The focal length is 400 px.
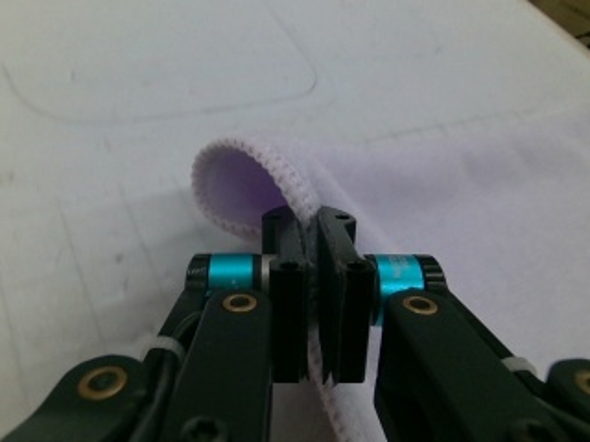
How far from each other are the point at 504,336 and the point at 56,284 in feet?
0.52

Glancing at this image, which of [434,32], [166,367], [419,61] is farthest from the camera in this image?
[434,32]

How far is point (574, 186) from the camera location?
245mm

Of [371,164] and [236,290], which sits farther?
[371,164]

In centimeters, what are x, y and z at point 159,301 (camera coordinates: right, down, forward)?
(-4.1, 2.4, 11.7)

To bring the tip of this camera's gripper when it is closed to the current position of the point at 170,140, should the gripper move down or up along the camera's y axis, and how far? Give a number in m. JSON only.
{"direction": "up", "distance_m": 0.039}

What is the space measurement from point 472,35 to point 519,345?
0.27 metres

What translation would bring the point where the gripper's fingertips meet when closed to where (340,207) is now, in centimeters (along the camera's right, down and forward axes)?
(1.5, -1.3, 3.6)

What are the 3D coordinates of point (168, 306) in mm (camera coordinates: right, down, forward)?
(-38, 26, 117)

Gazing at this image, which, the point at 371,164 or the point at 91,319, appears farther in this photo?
the point at 371,164

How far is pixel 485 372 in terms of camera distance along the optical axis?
2.28 inches

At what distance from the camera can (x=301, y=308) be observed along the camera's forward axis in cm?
7.9

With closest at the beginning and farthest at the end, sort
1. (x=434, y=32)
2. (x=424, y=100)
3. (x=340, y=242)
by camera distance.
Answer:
1. (x=340, y=242)
2. (x=424, y=100)
3. (x=434, y=32)

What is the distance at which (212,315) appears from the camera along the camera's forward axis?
66mm

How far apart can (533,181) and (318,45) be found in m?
0.14

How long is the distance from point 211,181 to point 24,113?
7.5 centimetres

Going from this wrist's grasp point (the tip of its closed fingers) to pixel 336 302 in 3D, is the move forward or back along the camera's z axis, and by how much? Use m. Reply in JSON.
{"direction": "back", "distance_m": 0.033}

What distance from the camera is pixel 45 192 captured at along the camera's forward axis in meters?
0.12

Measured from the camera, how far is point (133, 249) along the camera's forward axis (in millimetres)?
123

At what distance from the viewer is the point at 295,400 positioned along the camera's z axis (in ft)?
0.36

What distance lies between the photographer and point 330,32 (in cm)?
25.0

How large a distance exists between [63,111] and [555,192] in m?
0.25

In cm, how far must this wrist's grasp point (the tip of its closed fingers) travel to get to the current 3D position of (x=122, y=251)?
5.6

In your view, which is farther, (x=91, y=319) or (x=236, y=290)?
(x=91, y=319)

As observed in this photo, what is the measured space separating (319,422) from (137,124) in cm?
12.3

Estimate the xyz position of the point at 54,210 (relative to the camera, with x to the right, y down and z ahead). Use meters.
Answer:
(-0.076, -0.003, 0.120)

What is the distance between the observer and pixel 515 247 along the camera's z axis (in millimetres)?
193
